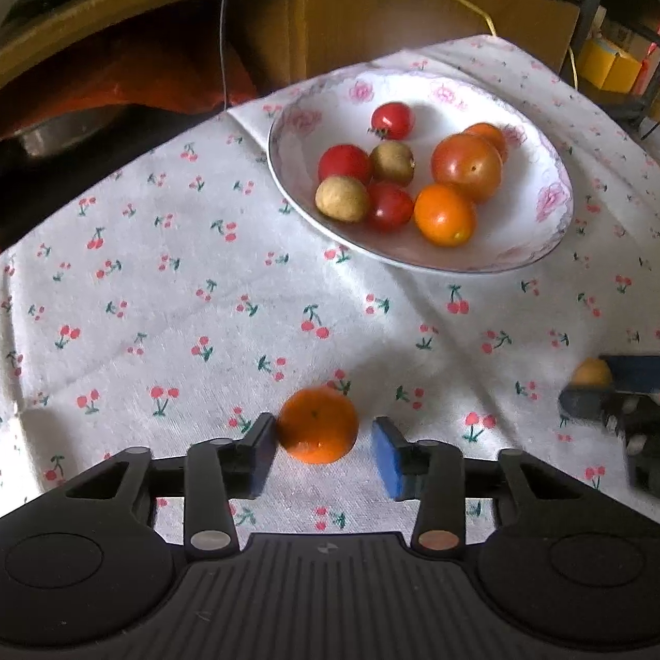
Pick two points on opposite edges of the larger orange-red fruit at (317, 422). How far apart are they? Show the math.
True span ≈ 2.9 cm
Endpoints: (317, 387), (317, 463)
Apparent span = 463 - 387 = 76 px
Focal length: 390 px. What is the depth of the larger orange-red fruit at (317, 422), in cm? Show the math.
Depth = focal length * true span / apparent span = 390 * 2.9 / 76 = 14.9 cm
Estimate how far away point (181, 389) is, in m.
0.171
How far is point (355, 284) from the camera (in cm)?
19.2
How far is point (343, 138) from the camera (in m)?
0.225
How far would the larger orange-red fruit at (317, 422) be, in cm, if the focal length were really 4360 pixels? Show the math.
Depth = focal length * true span / apparent span = 4360 * 2.9 / 76 = 166.4 cm
